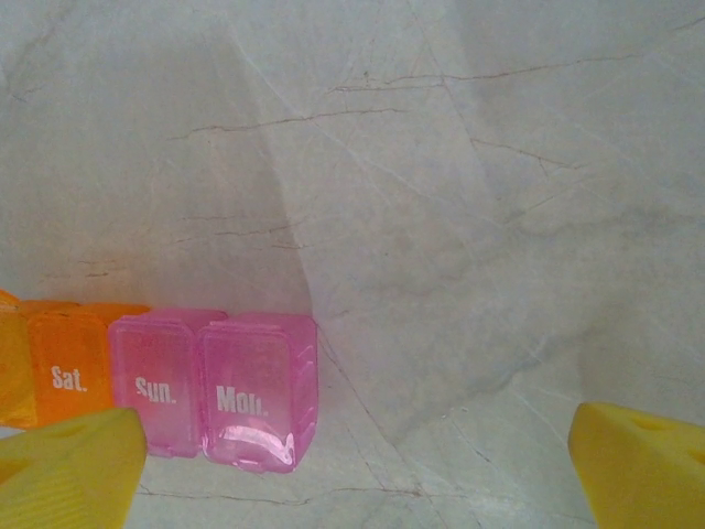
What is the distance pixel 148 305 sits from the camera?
0.473 ft

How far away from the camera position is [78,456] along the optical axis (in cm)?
7.3

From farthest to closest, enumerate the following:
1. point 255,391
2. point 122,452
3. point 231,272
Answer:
point 231,272 > point 255,391 > point 122,452

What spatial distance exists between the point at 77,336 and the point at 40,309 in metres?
0.021

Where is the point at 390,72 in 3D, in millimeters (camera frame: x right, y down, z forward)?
(12, -52, 115)

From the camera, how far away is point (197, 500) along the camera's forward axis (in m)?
0.149

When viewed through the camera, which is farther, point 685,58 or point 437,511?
point 437,511

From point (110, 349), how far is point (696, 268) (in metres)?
0.154

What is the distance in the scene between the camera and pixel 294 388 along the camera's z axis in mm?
110

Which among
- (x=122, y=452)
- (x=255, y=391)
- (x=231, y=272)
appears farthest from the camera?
(x=231, y=272)

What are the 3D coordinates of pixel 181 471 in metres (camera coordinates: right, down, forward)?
(-0.058, 0.071, 0.149)

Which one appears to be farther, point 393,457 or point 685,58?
point 393,457

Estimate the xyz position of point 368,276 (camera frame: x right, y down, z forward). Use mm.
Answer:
(6, 3, 123)

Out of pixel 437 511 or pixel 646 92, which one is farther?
pixel 437 511

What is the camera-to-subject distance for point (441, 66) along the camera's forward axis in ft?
0.367

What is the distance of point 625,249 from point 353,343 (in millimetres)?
75

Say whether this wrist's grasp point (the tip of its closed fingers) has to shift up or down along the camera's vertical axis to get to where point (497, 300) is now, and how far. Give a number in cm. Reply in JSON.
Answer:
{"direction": "up", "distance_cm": 2.6}

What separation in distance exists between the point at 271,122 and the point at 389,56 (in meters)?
0.038

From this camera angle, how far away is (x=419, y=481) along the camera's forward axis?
127 mm

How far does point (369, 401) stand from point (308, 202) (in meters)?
0.061

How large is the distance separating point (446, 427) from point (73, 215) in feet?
0.461

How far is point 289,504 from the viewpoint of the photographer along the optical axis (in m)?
0.140

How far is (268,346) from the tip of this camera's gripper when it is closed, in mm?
31

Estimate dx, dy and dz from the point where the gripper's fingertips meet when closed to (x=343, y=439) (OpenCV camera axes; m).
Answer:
(-0.003, 0.018, 0.039)

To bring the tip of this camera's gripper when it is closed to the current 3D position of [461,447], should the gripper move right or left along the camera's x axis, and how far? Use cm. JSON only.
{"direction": "right", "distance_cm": 3.1}

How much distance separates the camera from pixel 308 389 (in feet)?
0.391

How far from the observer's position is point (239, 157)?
0.129 metres
